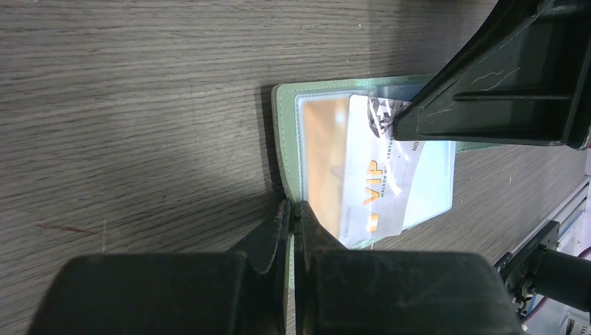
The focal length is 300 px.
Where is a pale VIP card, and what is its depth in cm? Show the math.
Position in the image: (380, 158)
Edge pixels: (377, 238), (388, 99)
Apparent size = √((388 - 377)² + (238 - 99)²) = 139 px
Actual size ≈ 8.3 cm
Depth = focal length · actual size / apparent size = 300 · 8.3 / 139 = 17.9 cm
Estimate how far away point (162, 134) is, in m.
0.113
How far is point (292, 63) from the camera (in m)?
0.142
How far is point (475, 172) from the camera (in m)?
0.278
